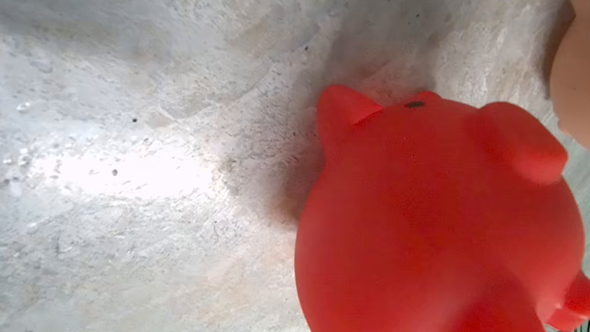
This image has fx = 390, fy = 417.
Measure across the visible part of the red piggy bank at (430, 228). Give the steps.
True span ≈ 10.7 cm
Edge pixels: (302, 308), (562, 146)
Span in the image = √((562 - 302)² + (308 - 146)²) = 306 px
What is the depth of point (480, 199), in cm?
12.3
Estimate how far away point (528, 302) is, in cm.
11.7
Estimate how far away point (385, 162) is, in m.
0.14
